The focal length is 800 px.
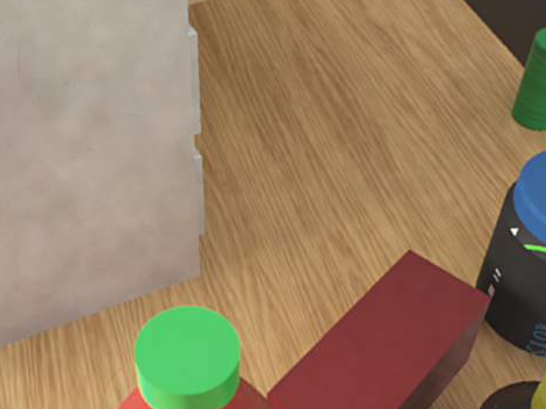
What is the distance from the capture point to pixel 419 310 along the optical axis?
1.315 feet

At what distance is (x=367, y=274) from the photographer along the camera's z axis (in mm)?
490

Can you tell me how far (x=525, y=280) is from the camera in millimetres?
418

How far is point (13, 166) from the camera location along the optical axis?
0.365m

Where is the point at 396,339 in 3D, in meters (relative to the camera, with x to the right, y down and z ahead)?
(0.060, 0.065, 0.388)

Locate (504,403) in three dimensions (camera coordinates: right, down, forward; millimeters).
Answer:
(91, 79, 318)

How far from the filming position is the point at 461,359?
431 millimetres

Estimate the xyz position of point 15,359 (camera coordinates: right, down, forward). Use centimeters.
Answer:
(-14.3, 8.6, 43.7)

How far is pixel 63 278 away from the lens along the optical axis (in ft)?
1.411

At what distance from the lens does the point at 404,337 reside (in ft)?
1.277

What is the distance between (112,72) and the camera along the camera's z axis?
35.7 cm

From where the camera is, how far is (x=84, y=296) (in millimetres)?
448
